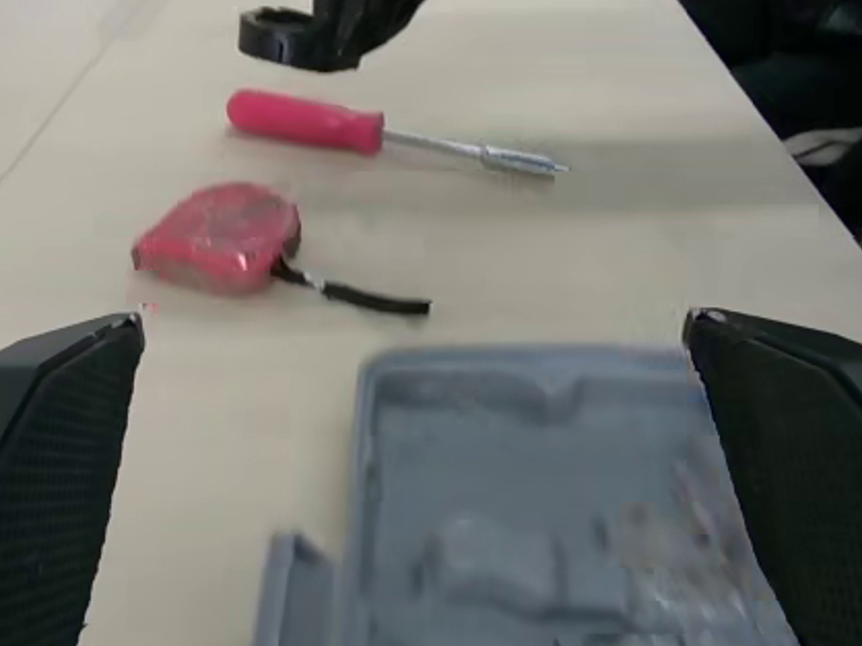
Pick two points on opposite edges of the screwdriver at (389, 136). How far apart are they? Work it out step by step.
True span ~ 18.0 cm
Opposite edges: (230, 107), (568, 170)
Span in the image = sqrt((568 - 230)**2 + (170 - 107)**2) = 344 px
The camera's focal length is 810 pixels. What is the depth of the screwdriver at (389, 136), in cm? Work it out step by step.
Depth = focal length * true span / span in the image = 810 * 18.0 / 344 = 42.4 cm
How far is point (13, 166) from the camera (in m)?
0.438
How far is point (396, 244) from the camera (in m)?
0.359
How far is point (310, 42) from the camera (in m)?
0.261
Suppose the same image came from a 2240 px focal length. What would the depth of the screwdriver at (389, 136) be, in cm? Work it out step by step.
Depth = focal length * true span / span in the image = 2240 * 18.0 / 344 = 117.2 cm
